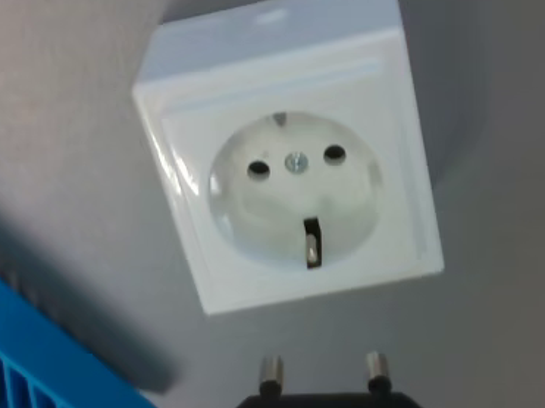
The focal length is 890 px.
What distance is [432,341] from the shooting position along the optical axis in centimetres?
27.7

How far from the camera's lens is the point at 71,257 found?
267mm

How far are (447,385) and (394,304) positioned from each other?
3.6cm

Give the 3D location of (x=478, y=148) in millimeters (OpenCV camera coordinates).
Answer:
(57, -15, 248)

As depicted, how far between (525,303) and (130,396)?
0.125m

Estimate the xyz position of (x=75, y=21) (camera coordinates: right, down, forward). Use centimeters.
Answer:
(-5.1, -4.7, 23.8)

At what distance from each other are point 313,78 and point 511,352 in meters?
0.133

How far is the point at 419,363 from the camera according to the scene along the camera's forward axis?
280 mm

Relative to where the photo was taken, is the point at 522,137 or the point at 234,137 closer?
the point at 234,137

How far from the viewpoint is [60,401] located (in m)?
0.249

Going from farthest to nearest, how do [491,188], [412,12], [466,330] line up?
[466,330]
[491,188]
[412,12]

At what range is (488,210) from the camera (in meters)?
0.256

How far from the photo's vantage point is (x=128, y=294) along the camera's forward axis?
0.893ft

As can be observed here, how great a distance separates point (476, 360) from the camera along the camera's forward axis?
27.9 centimetres

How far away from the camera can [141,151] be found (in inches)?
9.93

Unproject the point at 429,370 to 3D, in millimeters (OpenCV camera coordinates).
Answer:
(50, 53, 281)

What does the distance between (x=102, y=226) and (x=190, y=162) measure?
0.074 m

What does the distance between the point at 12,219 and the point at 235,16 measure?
91 millimetres

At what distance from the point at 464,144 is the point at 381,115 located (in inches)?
2.49

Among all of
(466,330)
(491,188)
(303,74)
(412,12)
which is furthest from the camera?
(466,330)

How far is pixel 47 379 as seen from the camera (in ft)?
0.818

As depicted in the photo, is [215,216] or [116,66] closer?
[215,216]

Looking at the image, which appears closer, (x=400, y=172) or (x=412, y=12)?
(x=400, y=172)
